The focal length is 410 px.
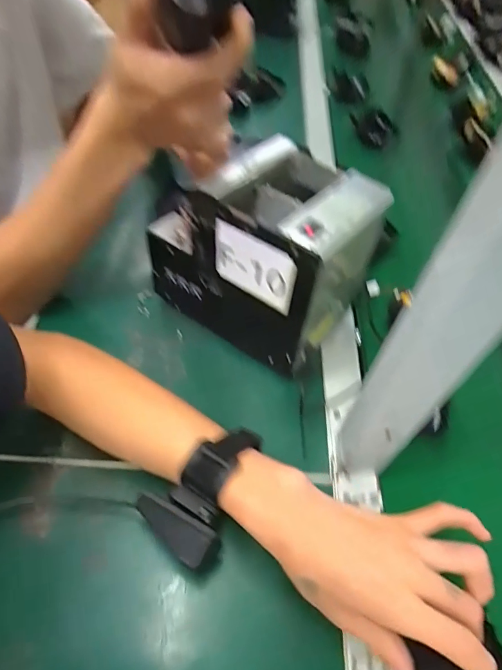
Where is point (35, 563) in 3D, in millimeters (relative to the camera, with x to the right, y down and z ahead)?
(-157, 168, 280)

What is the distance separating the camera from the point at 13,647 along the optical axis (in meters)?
0.253

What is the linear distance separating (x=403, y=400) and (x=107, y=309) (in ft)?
1.076

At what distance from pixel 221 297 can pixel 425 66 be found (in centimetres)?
106.1

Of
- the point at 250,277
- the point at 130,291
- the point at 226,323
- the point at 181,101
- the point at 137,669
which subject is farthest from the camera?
the point at 130,291

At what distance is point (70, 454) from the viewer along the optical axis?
0.343m

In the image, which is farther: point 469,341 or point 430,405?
point 430,405

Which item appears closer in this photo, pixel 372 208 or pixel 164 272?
pixel 372 208

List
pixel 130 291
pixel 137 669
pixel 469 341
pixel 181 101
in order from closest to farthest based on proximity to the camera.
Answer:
pixel 469 341 → pixel 137 669 → pixel 181 101 → pixel 130 291

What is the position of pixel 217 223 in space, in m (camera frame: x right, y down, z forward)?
(-0.025, -0.082, 0.355)

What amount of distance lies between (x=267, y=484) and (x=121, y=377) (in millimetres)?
138

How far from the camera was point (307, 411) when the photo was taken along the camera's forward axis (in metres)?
0.394

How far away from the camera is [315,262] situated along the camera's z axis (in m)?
0.325

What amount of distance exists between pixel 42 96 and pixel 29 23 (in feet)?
0.270

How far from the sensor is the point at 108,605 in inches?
10.92

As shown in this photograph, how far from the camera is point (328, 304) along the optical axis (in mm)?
392

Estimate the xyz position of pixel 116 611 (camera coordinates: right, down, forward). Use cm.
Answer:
(-10.1, 20.7, 27.7)

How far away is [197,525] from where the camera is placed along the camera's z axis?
0.270 meters

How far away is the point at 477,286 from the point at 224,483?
0.619 ft

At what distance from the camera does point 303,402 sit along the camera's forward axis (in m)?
0.399

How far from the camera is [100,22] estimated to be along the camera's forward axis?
0.686 meters

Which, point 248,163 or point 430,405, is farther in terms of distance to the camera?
point 248,163

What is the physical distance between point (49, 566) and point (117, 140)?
332 mm
